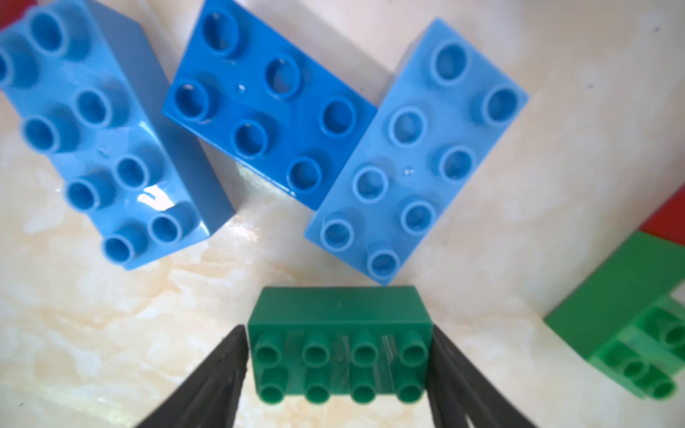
1. Compute the depth of pixel x=344, y=310 in camera coordinates. Use metres.
Roughly 0.085 meters from the viewpoint.
2. Give the depth of pixel x=616, y=16 relative to the camera. Use metres.
About 0.074 meters.
3. how far away is pixel x=499, y=367 from the camera in this shot
Use metres.
The camera is 0.111 meters from pixel x=499, y=367.
4. Distance of pixel x=198, y=367 from the lens in metres?
Close to 0.071 meters.
5. For this image, determine the depth of pixel x=80, y=152. Use metres.
It's 0.065 meters away.
6. Give me the range from the camera to pixel x=365, y=349. Use metres.
Somewhere near 0.079 meters.
